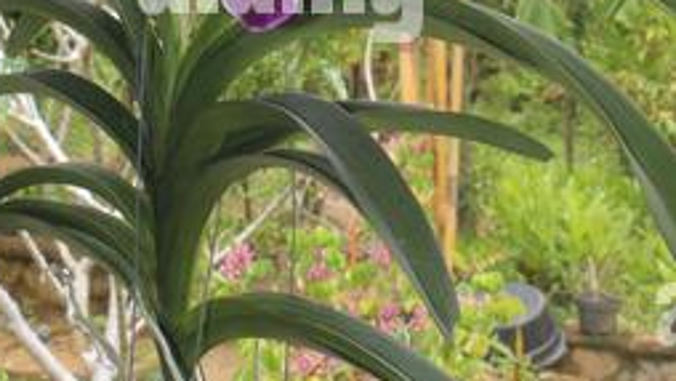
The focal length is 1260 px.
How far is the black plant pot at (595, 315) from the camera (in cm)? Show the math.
Endpoints: (598, 293), (598, 339)
True size ≈ 10.5 cm
Size in pixels = 339 - 293 = 46 px
Depth = focal length · true size / size in pixels = 1260 · 10.5 / 46 = 287.6 cm
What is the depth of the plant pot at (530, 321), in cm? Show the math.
Endpoints: (532, 285), (533, 366)
True size ≈ 17.5 cm
Size in pixels = √((533 - 532)² + (366 - 285)²) = 81 px
Depth = focal length · true size / size in pixels = 1260 · 17.5 / 81 = 272.2 cm
